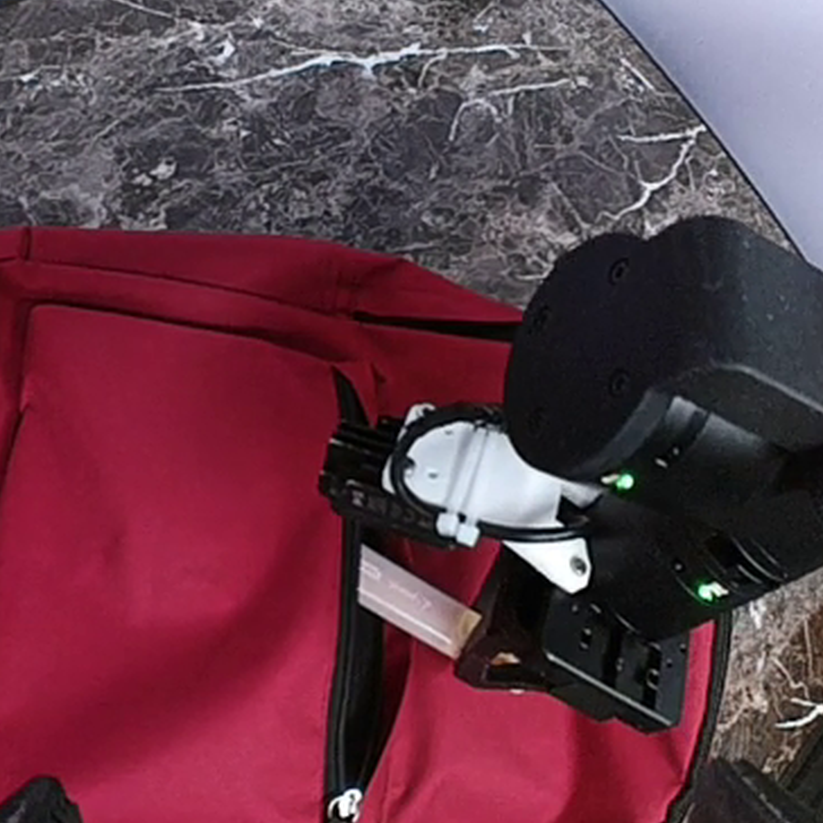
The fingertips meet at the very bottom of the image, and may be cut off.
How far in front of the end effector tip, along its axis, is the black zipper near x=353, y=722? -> 15.2 centimeters
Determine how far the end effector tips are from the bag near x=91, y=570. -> 22.9 centimeters
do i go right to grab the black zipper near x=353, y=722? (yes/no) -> no
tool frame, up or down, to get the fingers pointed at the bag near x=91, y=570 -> down
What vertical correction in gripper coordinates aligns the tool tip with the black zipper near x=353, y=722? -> down: 14.3 centimeters
